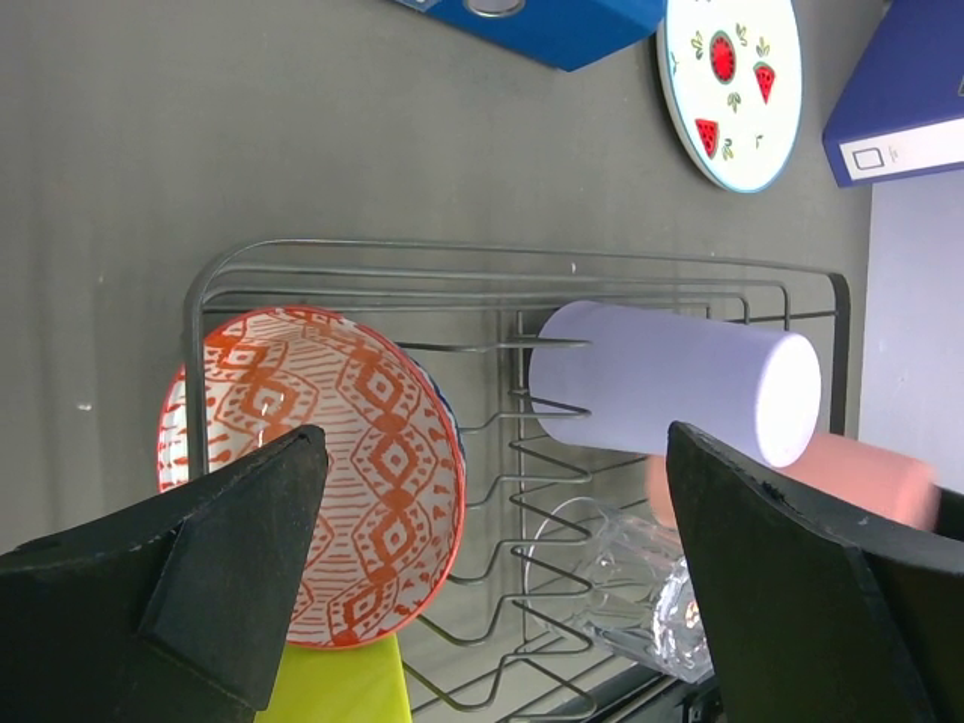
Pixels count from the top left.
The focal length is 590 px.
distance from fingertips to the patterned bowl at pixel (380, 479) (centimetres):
10.5
